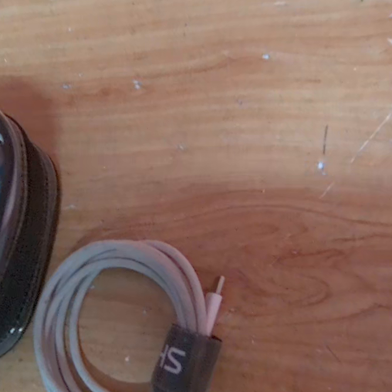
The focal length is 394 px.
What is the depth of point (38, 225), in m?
0.167
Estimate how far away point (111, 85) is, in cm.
18.7
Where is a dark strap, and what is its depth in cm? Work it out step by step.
Location: (180, 362)
Opposite edges: (159, 360), (211, 377)
Size in the image = √((211 − 159)² + (377 − 360)²) = 55 px
Physical size ≈ 1.9 cm
Distance from the camera = focal length × physical size ÷ size in the image = 394 × 1.9 ÷ 55 = 13.6 cm
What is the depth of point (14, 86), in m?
0.201
